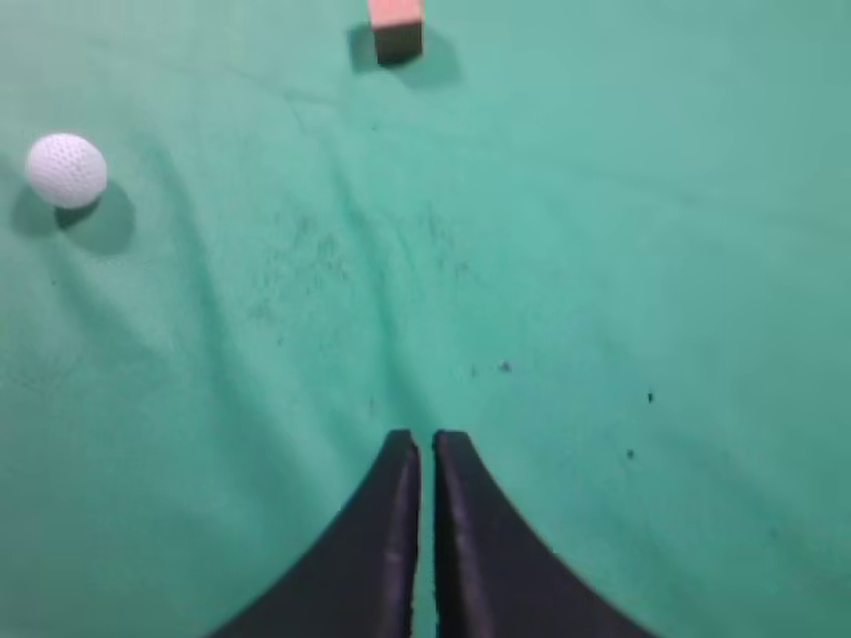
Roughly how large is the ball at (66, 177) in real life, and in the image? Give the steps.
True size ≈ 4.2 cm
Edge pixels: (66, 133), (66, 209)
Apparent size = 209 − 133 = 76 px
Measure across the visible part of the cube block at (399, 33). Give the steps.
True size ≈ 3.0 cm
Edge pixels: (372, 33), (422, 33)
Apparent size = 422 − 372 = 50 px
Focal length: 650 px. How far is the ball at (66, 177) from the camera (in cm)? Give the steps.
Distance = focal length × true size ÷ apparent size = 650 × 4.2 ÷ 76 = 35.9 cm
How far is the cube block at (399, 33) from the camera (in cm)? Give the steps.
Distance = focal length × true size ÷ apparent size = 650 × 3.0 ÷ 50 = 39.0 cm
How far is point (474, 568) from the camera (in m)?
0.07
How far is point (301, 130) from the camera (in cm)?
40.8
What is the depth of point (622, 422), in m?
0.34
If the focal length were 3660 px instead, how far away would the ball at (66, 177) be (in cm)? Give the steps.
Distance = focal length × true size ÷ apparent size = 3660 × 4.2 ÷ 76 = 202.3 cm
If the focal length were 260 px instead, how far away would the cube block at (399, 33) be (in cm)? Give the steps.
Distance = focal length × true size ÷ apparent size = 260 × 3.0 ÷ 50 = 15.6 cm
